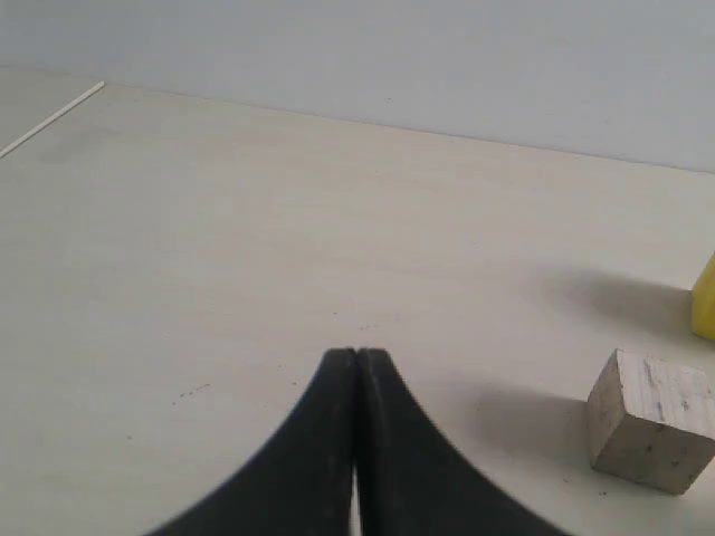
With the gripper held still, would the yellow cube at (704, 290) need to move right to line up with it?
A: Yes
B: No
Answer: B
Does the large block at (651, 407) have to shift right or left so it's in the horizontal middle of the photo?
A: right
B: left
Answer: B
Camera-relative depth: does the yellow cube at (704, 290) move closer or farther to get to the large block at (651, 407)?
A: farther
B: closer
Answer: B
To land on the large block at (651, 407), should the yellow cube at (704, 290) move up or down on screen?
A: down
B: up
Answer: A
